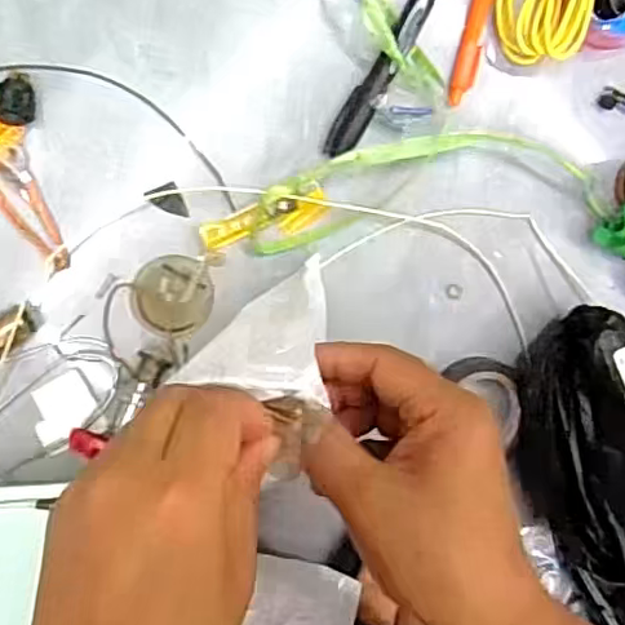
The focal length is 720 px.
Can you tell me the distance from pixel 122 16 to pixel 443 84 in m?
0.200

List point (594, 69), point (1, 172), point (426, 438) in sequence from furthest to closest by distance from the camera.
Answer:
point (594, 69) → point (1, 172) → point (426, 438)

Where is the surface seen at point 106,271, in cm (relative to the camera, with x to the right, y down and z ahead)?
(-12.1, -2.5, 42.7)

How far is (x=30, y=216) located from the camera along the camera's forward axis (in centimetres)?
41.4

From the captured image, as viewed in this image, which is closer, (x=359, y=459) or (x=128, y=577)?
(x=128, y=577)

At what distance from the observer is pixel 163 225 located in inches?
16.86

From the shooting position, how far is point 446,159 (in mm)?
443

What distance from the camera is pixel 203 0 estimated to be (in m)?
0.419

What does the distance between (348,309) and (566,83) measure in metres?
0.209

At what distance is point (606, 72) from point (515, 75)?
6.5 centimetres

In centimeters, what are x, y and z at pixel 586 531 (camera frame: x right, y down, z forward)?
(16.5, 13.0, 44.1)

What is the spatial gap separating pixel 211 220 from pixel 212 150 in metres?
0.042

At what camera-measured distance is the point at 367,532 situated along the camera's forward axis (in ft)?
0.891

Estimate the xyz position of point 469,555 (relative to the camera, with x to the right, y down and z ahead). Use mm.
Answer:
(56, 85, 262)

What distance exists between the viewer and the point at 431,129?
44.1cm

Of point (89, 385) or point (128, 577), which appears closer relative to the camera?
point (128, 577)

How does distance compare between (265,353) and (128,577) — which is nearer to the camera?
(128,577)

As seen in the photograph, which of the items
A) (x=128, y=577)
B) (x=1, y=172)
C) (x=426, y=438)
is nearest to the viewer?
(x=128, y=577)

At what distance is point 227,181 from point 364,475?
21.9cm

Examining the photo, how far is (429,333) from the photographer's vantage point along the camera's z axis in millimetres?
458

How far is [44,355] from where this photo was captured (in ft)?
1.395

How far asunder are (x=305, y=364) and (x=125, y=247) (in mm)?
188

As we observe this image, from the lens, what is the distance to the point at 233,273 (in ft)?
1.435
